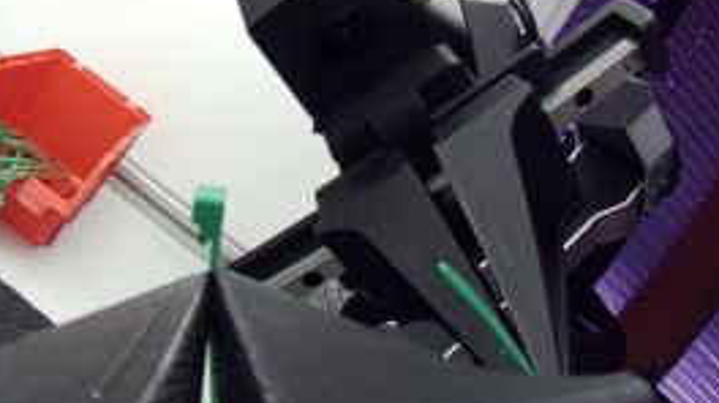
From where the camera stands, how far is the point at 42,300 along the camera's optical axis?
1.514ft

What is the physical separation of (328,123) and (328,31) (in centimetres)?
3.1

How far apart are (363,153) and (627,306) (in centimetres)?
245.7

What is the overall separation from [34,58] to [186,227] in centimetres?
31.1

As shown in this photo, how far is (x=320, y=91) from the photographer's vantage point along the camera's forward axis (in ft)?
0.60

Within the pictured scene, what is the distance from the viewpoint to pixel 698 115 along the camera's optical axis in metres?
2.62

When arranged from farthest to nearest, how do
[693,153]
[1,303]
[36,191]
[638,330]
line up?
[693,153], [638,330], [36,191], [1,303]

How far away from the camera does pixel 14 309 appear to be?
41.0cm

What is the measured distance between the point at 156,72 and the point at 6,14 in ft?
0.79

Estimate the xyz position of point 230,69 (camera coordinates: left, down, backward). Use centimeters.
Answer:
(16.7, -17.2, -78.0)

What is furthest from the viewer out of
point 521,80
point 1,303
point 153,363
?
point 1,303

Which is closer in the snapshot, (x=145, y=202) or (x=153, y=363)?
(x=153, y=363)

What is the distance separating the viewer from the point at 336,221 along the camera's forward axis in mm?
167

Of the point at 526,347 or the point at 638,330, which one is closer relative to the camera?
the point at 526,347

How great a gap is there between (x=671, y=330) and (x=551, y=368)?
7.945ft

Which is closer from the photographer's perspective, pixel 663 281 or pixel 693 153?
pixel 663 281

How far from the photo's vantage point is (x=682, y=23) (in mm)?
2514

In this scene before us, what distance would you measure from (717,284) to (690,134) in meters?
0.81

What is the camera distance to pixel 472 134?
15.8 cm

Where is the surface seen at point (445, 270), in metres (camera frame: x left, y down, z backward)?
(-0.020, 0.016, -0.143)

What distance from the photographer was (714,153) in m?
2.66

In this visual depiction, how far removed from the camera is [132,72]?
77.0 cm

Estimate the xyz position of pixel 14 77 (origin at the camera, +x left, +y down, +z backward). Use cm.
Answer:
(33.8, -11.9, -53.3)
